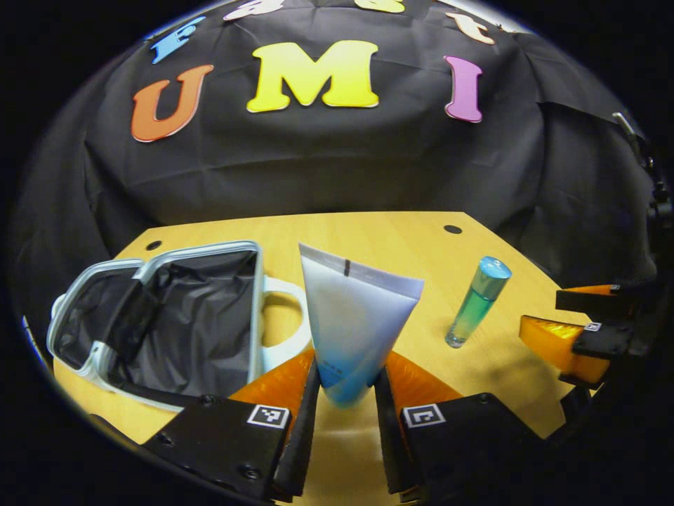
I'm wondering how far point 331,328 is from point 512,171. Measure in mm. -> About 787 mm
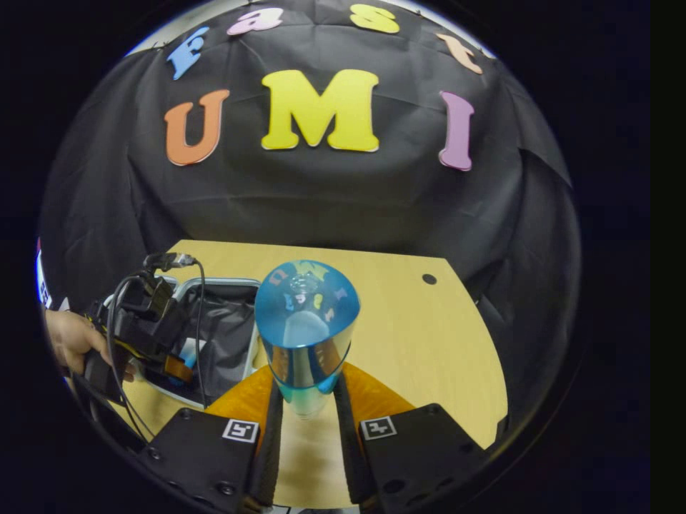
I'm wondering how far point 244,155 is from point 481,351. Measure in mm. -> About 939 mm
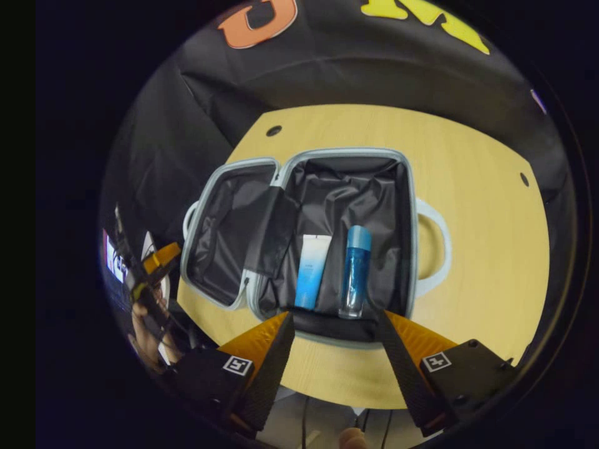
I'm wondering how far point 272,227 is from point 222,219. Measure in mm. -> About 176 mm
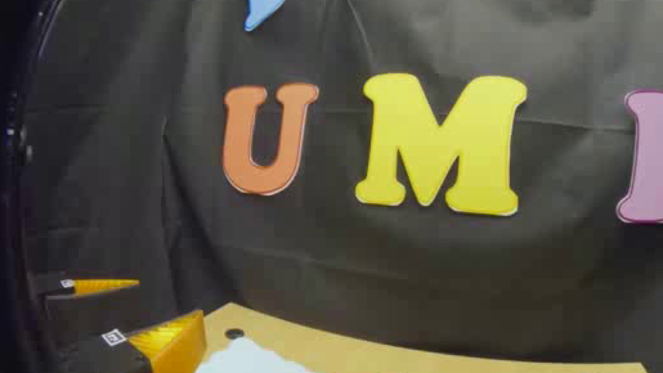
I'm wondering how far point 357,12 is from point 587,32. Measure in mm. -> About 546 mm
